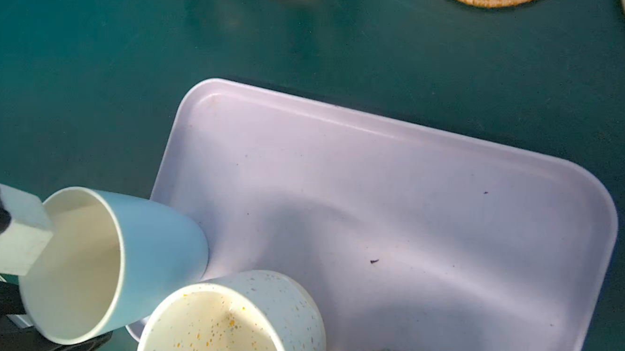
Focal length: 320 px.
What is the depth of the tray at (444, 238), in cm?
21.9
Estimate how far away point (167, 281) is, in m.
0.210
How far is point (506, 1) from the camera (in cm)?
21.3
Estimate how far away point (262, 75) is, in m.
0.274
